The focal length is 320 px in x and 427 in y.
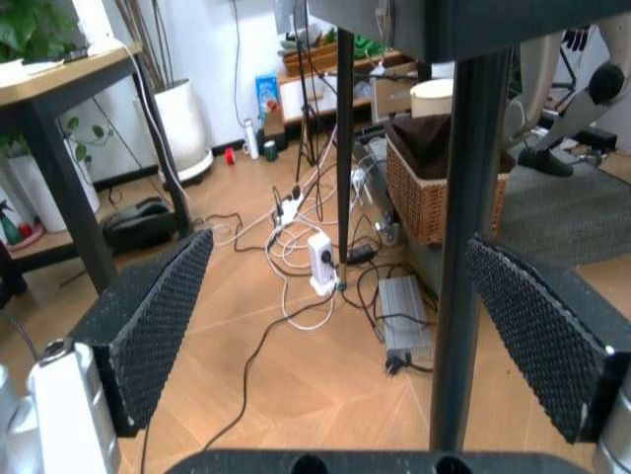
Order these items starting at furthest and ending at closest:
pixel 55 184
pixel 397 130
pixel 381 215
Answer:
1. pixel 381 215
2. pixel 397 130
3. pixel 55 184

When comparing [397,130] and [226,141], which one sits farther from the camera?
[226,141]

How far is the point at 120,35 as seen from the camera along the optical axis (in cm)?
223.6

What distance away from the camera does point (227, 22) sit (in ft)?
7.564

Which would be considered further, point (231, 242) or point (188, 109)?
point (188, 109)

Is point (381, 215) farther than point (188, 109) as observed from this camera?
No

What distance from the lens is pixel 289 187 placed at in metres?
1.962

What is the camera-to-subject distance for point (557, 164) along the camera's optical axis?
1.302m

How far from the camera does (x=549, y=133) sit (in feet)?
4.248

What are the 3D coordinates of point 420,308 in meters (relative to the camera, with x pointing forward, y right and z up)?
(1.021, 0.344, -0.172)

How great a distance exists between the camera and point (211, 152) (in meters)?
2.408

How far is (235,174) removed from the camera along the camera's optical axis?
89.58 inches

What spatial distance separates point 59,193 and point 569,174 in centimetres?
175.0

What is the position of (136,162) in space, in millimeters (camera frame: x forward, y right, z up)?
(2524, -1403, 441)

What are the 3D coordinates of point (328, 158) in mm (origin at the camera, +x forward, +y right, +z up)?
(2123, 105, 389)

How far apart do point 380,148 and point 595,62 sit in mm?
1296

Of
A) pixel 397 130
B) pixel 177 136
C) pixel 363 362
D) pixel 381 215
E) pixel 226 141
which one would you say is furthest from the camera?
pixel 226 141

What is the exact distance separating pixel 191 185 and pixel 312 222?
111.8 cm

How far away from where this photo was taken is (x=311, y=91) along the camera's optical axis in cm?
222.7

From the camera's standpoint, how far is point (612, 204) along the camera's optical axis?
110.6 cm

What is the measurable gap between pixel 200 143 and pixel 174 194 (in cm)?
77.6

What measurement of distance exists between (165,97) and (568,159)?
7.130 feet

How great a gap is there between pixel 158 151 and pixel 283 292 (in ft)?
2.626
